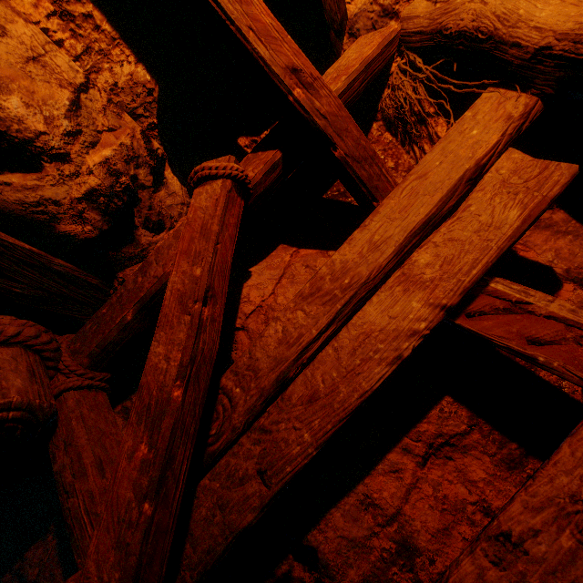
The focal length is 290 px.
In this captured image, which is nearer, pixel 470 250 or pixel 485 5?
pixel 470 250

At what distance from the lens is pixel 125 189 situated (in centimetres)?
149

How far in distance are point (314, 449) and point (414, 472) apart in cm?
52

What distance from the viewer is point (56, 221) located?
126cm

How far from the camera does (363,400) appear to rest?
3.48 feet

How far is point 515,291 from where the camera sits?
3.51 feet

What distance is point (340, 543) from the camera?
123 centimetres

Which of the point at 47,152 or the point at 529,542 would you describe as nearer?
the point at 529,542

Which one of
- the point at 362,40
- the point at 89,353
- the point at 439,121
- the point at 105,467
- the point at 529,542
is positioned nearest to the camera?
the point at 529,542

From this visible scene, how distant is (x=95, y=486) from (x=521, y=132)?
88.0 inches

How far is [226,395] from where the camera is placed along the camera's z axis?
1.25m

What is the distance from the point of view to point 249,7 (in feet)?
3.80

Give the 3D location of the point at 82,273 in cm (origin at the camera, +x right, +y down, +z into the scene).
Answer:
(-105, -9, 146)

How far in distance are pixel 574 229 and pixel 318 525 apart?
6.01 feet

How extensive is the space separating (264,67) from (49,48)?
872 mm

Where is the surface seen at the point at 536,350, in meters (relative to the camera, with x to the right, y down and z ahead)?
(0.83, 0.20, 0.98)

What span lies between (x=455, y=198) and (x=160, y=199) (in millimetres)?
1502

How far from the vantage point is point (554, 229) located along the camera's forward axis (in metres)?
1.45

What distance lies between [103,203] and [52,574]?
184cm

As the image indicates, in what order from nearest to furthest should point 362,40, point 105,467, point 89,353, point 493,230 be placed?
1. point 493,230
2. point 105,467
3. point 89,353
4. point 362,40

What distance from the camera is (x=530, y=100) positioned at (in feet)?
4.06

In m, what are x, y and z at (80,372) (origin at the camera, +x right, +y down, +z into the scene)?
(-1.02, 0.39, 1.41)

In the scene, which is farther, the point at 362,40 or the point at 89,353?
the point at 362,40
